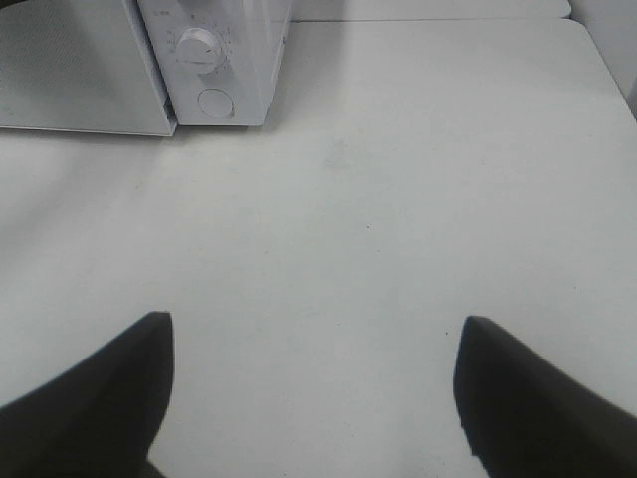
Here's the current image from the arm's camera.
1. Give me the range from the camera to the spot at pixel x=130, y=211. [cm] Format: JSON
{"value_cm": 47.0}
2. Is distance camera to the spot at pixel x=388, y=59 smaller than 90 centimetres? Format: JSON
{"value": true}
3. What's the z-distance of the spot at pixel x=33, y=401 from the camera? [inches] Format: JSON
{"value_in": 3.0}
